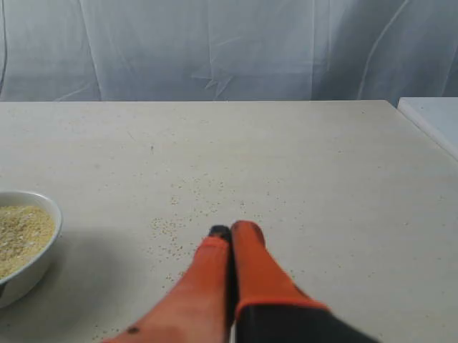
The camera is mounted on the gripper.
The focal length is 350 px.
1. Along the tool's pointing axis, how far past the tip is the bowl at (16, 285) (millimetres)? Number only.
122
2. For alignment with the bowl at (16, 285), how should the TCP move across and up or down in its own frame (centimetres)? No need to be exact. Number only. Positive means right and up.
-16, -11
